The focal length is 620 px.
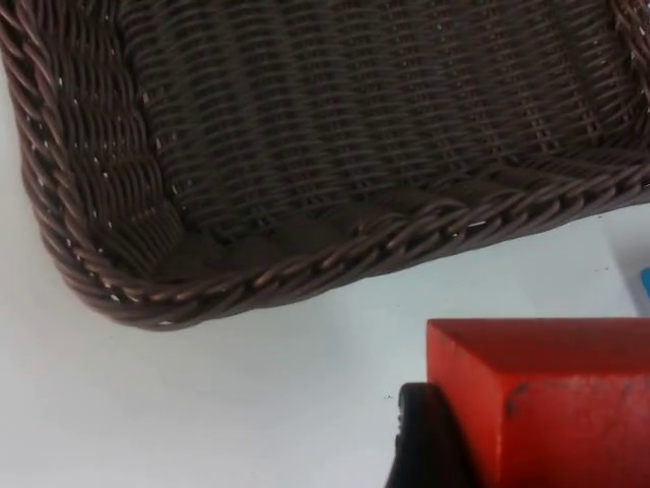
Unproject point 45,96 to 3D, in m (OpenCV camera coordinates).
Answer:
(-0.096, -0.054, 0.212)

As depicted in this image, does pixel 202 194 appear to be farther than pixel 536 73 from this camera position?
No

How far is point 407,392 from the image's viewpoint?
0.358 feet

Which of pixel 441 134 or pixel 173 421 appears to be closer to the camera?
pixel 173 421

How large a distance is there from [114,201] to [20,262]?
0.068 meters

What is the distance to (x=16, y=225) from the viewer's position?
26.6cm

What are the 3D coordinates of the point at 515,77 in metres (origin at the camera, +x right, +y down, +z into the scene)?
(0.087, -0.083, 0.293)

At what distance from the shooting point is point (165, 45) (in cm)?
27.4

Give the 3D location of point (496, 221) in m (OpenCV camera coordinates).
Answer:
(0.061, -0.013, 0.228)

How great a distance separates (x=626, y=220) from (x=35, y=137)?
0.846 ft

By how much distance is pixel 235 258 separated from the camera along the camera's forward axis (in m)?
0.232

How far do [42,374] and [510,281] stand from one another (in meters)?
0.207

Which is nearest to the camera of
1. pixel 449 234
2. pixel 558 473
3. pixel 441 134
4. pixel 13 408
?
pixel 558 473

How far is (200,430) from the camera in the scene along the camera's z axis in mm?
260

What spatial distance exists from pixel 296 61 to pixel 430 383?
20.2cm

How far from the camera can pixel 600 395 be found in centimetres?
7.7

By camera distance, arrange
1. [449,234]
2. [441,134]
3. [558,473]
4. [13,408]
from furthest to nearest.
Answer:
[441,134] > [13,408] > [449,234] > [558,473]

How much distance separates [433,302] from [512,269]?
4.1 cm

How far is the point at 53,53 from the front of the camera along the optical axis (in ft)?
0.724

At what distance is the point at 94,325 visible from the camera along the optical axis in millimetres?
263

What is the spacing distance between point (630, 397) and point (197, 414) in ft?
0.693

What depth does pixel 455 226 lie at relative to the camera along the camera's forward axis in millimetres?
224

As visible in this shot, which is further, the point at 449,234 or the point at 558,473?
the point at 449,234
